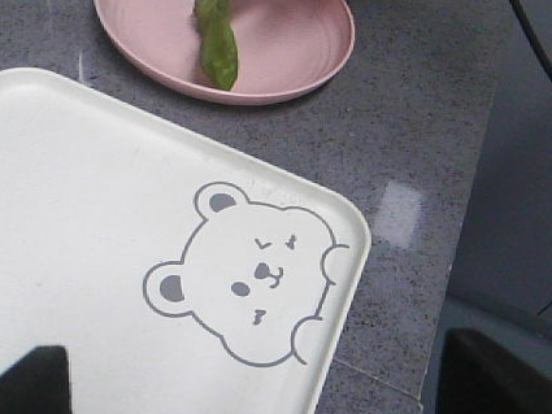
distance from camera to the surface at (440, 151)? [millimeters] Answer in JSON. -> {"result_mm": 482}
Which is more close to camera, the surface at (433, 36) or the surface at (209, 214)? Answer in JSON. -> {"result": "surface at (209, 214)"}
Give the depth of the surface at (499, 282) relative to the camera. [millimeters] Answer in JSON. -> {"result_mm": 1304}
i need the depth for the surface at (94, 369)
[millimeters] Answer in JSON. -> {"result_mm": 320}
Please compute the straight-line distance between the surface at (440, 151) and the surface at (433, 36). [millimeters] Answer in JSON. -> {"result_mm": 140}
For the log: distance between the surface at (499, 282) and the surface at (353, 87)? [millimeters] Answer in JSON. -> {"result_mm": 918}
